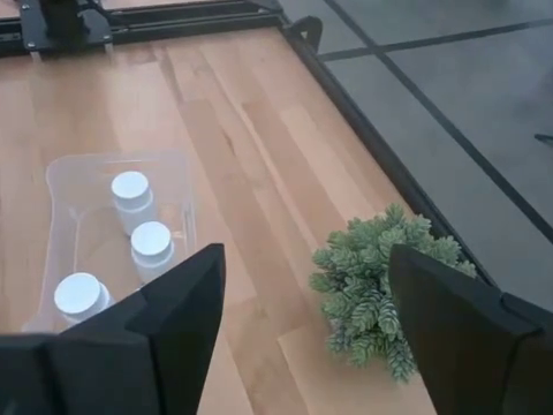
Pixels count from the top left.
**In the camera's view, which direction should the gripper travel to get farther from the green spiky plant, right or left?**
left

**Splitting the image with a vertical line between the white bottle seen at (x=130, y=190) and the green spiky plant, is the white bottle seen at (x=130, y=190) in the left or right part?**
left

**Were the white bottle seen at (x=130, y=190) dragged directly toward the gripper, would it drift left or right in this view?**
right

